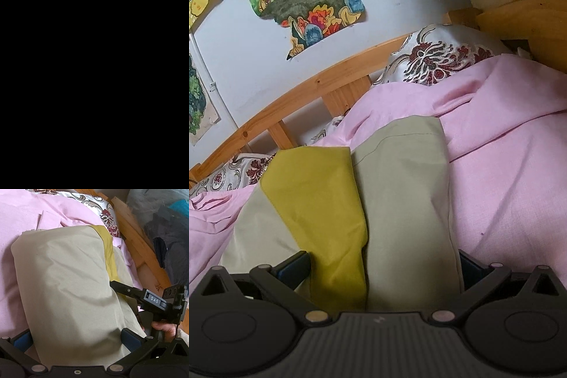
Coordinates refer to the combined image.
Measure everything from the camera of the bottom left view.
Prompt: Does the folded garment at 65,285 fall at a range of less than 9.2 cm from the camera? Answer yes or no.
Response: No.

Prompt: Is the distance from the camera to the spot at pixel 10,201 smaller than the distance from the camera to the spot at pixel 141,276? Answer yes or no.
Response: Yes.

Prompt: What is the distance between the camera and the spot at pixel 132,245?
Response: Around 50.6 cm.

